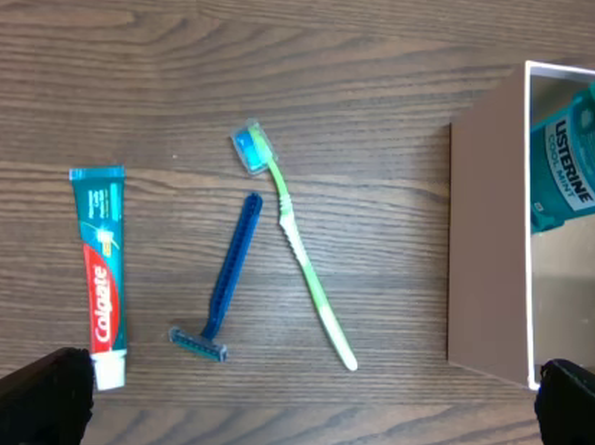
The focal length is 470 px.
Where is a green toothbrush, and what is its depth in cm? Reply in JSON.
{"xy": [251, 143], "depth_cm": 33.4}
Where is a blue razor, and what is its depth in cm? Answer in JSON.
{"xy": [200, 344], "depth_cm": 30.9}
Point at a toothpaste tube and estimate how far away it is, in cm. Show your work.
Position in the image: (98, 182)
Endpoints: (97, 169), (99, 389)
Size in the image = √((99 − 97)² + (389 − 169)²) = 220 px
Real size ≈ 14.3 cm
Distance from the camera = focal length × real size / size in the image = 470 × 14.3 / 220 = 30.6 cm
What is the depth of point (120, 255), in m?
0.307
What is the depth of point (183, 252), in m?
0.324
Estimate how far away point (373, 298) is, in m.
0.338
